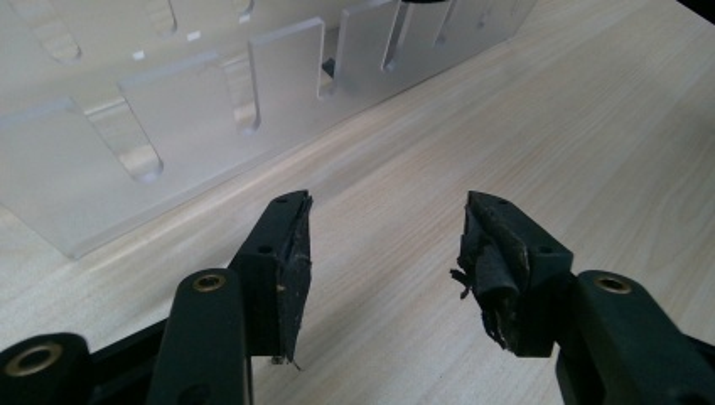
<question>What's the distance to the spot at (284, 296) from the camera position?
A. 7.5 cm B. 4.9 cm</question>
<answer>A</answer>
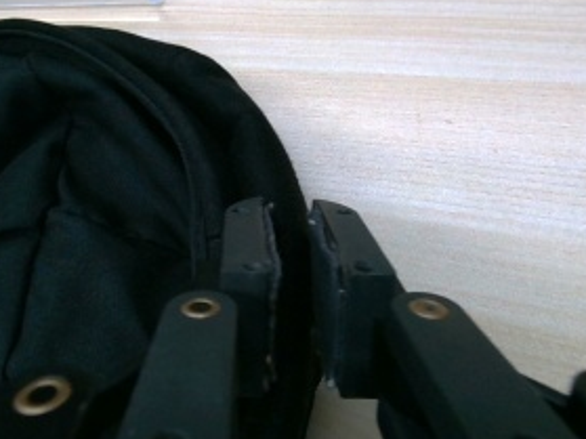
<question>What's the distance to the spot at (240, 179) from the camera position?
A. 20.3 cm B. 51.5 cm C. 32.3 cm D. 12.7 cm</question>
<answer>D</answer>
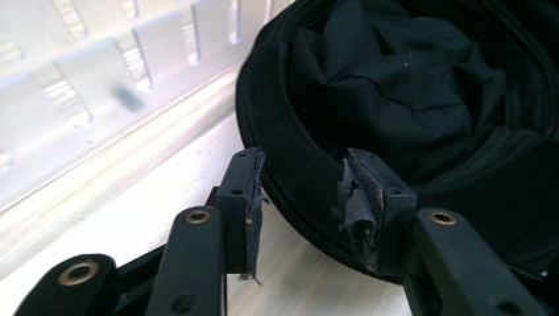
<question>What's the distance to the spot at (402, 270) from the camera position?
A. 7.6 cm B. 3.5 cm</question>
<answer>A</answer>
